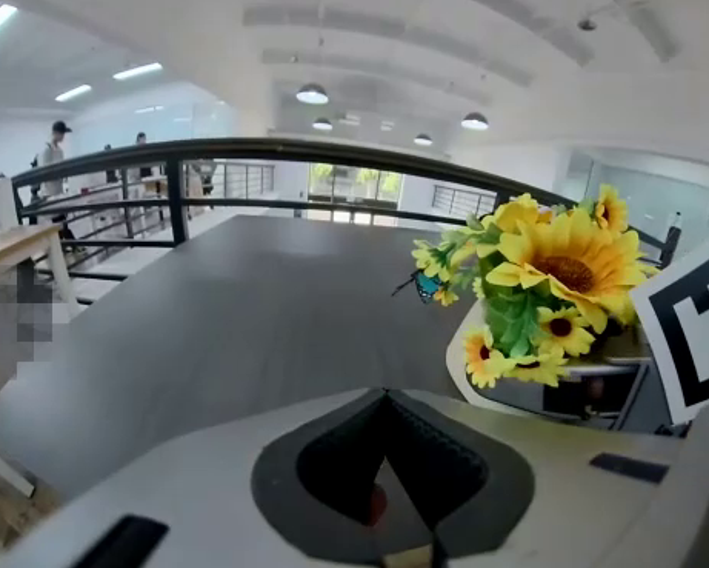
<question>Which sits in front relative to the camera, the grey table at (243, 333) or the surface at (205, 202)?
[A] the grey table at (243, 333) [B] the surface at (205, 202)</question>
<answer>A</answer>
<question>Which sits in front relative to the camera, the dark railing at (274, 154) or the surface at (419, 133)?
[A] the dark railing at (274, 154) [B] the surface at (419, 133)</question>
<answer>A</answer>
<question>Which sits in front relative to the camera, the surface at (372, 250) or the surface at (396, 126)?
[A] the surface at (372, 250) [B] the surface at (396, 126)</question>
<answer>A</answer>
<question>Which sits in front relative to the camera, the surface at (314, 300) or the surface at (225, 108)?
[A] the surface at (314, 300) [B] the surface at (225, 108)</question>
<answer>A</answer>
